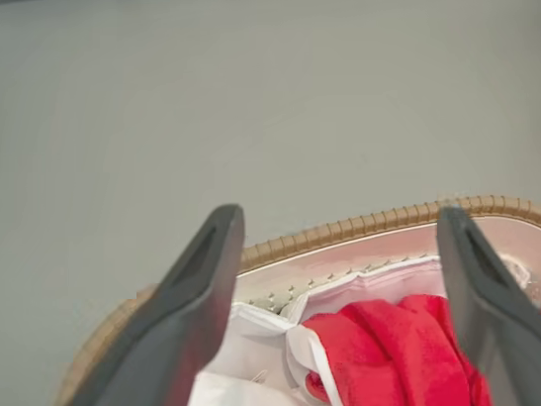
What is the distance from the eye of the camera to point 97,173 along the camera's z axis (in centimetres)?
44.7

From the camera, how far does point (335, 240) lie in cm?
26.1

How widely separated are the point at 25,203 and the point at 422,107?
1.260 ft

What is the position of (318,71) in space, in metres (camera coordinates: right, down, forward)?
(0.053, -0.141, 0.511)

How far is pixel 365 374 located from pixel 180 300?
16.9 centimetres

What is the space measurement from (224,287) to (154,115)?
411mm

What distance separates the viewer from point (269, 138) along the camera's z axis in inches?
18.41

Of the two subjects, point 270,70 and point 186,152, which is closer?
point 186,152

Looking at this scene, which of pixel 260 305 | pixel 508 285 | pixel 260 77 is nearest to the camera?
pixel 508 285

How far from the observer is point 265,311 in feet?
0.930

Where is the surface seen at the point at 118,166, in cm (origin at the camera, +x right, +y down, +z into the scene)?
(-13.4, -3.3, 45.1)

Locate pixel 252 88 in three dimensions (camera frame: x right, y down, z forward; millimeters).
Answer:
(-16, -117, 497)

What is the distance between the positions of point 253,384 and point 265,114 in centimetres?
28.7

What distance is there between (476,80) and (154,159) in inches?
13.75

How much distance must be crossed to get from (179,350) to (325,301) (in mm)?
221

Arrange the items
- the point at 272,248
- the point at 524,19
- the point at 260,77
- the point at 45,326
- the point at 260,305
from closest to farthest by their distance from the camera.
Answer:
the point at 272,248 < the point at 260,305 < the point at 45,326 < the point at 260,77 < the point at 524,19

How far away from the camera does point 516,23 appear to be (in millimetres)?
556

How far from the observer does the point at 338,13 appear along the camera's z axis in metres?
0.554

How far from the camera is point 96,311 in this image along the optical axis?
0.389 m

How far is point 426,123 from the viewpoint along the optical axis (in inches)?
18.85

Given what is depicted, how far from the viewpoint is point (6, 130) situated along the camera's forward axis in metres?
0.470

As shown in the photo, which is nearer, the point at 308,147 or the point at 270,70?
the point at 308,147

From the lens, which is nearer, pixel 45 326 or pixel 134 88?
pixel 45 326
